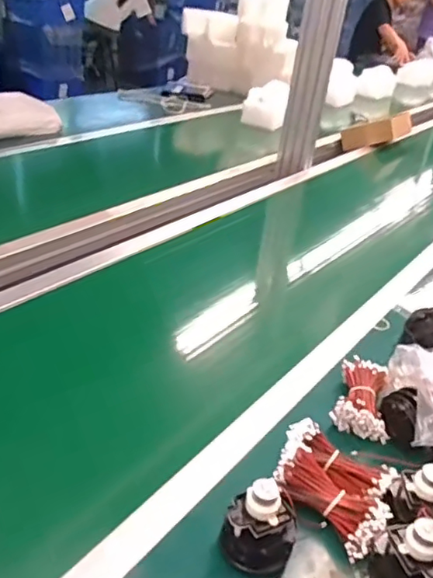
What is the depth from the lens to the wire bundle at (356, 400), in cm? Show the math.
Edge pixels: (359, 357), (359, 438)
Real size across the view ≈ 10.6 cm
Size in the image = 438 - 357 = 81 px
Focal length ≈ 570 px
Distance from the camera = focal length · real size / size in the image = 570 · 10.6 / 81 = 74.6 cm
